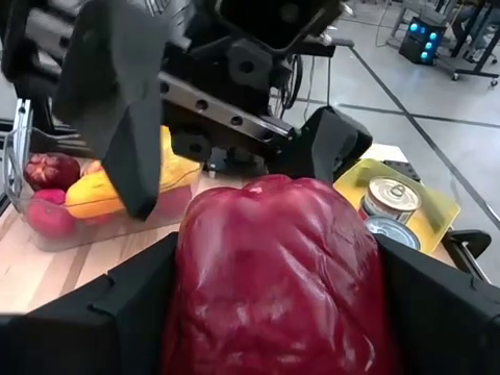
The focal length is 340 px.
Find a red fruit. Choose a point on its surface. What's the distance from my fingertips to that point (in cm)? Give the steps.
Where the fingertips would meet: at (277, 247), depth ≈ 10.9 cm
Red fruit: at (52, 171), depth ≈ 47.3 cm
Forward = object depth - fingertip depth = 47.3 - 10.9 = 36.4 cm
Right of the fingertips ≈ -28.0 cm
Down from the fingertips ≈ -4.4 cm
Straight-line distance = sqrt(forward^2 + right^2 + down^2) = sqrt(36.4^2 + (-28.0)^2 + (-4.4)^2) = 46.1 cm
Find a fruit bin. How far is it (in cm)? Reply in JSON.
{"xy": [64, 232], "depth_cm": 45.5}
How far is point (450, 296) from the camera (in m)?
0.067
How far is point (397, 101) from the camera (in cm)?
342.3
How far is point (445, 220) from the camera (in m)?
0.572
